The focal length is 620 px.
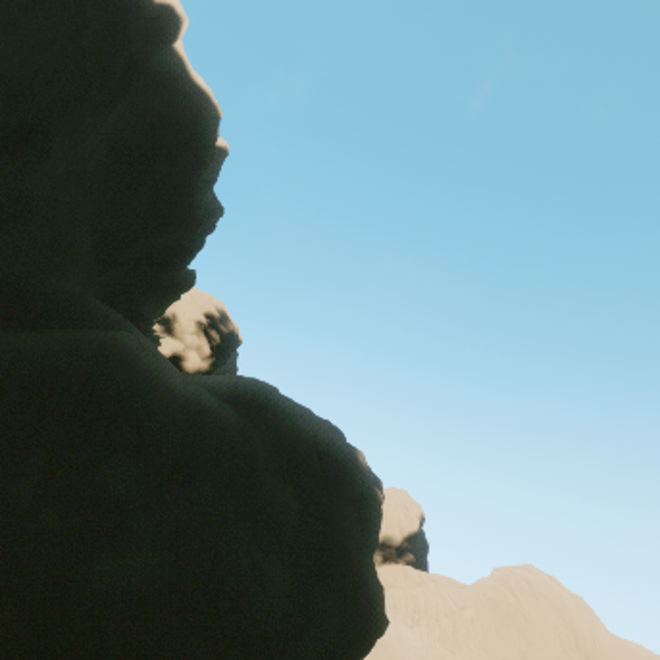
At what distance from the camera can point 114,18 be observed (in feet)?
95.8

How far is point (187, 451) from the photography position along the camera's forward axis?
27.0 meters

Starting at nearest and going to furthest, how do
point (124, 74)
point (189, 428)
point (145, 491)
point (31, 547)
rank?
point (31, 547) → point (145, 491) → point (189, 428) → point (124, 74)

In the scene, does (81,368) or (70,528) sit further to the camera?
(81,368)

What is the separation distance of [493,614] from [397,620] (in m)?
11.7

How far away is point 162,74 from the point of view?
34807 millimetres

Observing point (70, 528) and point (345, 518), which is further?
point (345, 518)

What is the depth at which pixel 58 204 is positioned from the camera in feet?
91.1

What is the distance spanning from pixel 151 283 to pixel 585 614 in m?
67.9

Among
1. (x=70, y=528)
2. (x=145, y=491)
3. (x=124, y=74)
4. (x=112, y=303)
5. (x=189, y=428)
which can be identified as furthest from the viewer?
(x=112, y=303)

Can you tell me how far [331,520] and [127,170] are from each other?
21915mm

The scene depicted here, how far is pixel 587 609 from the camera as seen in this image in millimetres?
79188

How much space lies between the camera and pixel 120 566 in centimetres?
2246

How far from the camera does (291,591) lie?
978 inches

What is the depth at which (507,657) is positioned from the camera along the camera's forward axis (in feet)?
246

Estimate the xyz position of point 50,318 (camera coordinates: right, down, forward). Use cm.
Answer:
(-1338, -61, 2828)

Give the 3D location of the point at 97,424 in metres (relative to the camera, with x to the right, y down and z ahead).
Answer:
(-9.61, 3.78, 24.80)

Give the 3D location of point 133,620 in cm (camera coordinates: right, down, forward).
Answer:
(-663, 957, 2086)

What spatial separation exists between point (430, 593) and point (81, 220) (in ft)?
227

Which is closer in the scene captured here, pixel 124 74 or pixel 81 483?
pixel 81 483

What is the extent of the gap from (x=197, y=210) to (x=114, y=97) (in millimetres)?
10544

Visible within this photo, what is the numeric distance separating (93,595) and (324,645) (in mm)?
9136

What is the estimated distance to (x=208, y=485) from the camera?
84.0 ft
